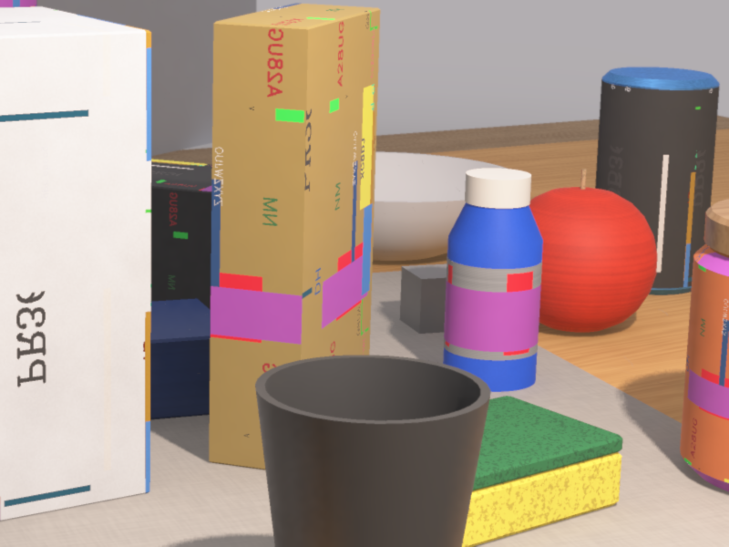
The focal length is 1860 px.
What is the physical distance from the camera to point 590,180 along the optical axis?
55.04 inches

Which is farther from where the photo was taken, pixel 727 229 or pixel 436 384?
pixel 727 229

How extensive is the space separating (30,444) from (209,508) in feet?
0.234

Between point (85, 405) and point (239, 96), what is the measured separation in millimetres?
131

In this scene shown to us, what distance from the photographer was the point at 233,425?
2.429 feet

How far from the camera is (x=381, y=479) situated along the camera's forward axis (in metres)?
0.547

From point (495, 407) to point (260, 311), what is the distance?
101 millimetres

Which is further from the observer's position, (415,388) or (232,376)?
(232,376)

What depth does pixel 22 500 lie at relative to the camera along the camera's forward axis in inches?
26.81

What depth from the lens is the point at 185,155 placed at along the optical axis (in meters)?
5.762

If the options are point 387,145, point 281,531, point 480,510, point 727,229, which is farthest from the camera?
point 387,145

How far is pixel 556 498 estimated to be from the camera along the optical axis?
68.9 centimetres

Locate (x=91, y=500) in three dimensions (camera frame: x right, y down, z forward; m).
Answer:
(-0.102, 0.085, 0.697)

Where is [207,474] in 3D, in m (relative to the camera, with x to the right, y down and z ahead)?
(-0.062, 0.079, 0.734)

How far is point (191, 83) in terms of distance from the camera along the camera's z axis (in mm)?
5860

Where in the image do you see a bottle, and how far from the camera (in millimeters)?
(494,282), 842 millimeters

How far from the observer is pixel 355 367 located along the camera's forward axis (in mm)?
608

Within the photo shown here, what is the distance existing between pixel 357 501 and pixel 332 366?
6.8 cm
